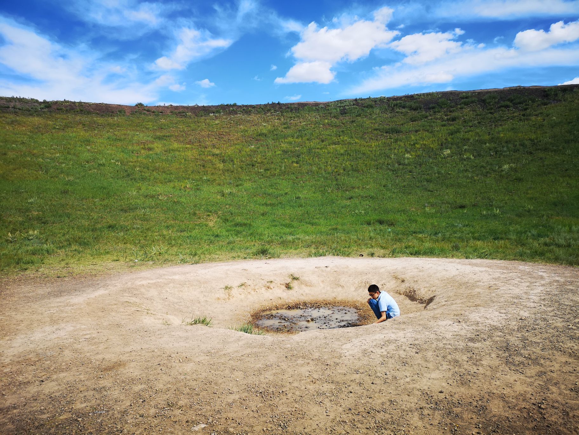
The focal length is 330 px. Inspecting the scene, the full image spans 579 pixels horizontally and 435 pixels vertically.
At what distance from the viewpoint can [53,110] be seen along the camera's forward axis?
45.3 m

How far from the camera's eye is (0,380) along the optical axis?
4871 mm

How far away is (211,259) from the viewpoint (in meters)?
14.7

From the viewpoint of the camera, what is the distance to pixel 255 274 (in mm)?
11984

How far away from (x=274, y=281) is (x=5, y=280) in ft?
29.2

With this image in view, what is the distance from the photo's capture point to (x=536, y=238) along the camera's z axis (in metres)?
15.6

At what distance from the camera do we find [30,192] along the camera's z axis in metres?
22.5

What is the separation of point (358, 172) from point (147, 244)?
70.2 feet

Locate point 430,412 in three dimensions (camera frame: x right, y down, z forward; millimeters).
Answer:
(1630, 2254, 3859)

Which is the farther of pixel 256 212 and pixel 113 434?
pixel 256 212

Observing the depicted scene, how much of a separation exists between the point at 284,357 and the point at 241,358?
70 cm

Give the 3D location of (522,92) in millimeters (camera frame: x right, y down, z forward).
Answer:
(29977, -16123, 43000)

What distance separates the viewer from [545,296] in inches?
299

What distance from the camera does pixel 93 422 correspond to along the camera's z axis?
390cm

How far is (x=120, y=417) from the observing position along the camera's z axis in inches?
156

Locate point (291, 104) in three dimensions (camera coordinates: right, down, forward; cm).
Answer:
(39, -1853, 5484)

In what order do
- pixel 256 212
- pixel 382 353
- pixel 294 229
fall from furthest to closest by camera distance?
pixel 256 212 > pixel 294 229 > pixel 382 353

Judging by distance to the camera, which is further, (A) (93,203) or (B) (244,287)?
(A) (93,203)

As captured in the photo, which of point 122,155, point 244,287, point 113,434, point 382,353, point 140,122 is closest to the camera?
point 113,434

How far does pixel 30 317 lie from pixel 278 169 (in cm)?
2759

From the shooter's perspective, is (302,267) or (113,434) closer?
(113,434)

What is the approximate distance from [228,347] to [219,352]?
240 mm

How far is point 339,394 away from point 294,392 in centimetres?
58
